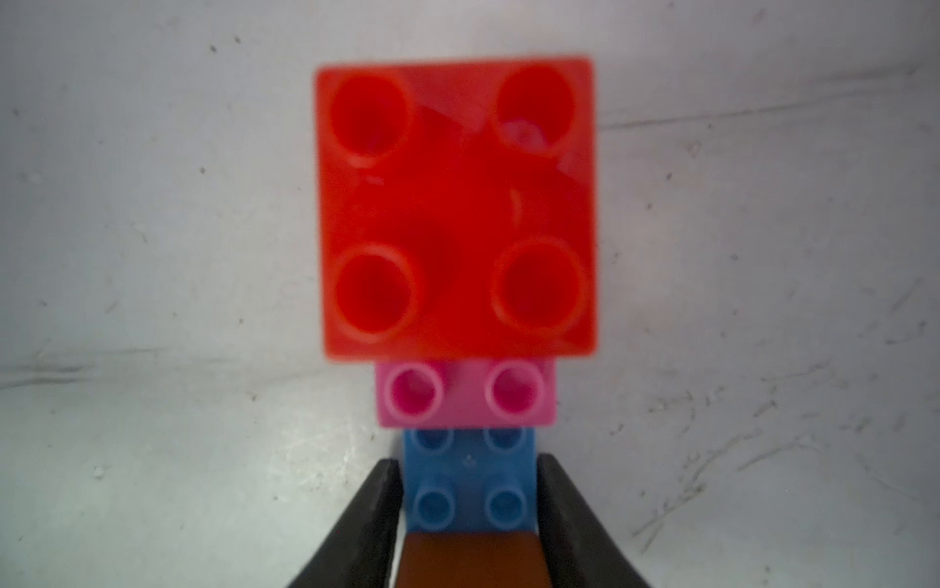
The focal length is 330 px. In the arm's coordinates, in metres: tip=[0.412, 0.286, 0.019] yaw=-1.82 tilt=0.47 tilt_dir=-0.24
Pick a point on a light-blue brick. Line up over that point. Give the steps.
Light-blue brick: at (471, 483)
Going straight down, the gripper lands at: (466, 475)
Error right in the image: about 0.001 m
Error up in the image: about 0.008 m, ignoring height (the point only appears below the landing spot because of the viewpoint)
Image right, in the arm's axes = (cos(yaw), sin(yaw)) = (cos(-1.82), sin(-1.82)) = (-0.247, -0.969)
Image up, in the arm's axes = (-sin(yaw), cos(yaw)) = (0.969, -0.247)
Move = error right * image right + error up * image up = 0.001 * (-0.247, -0.969) + 0.008 * (0.969, -0.247) = (0.008, -0.003) m
Target = tip + move = (0.412, 0.286) + (0.008, -0.003) = (0.420, 0.283) m
Distance to move = sqrt(0.008^2 + (-0.003)^2) = 0.009 m
Lined up already (within 0.02 m)? 0.009 < 0.02, so yes
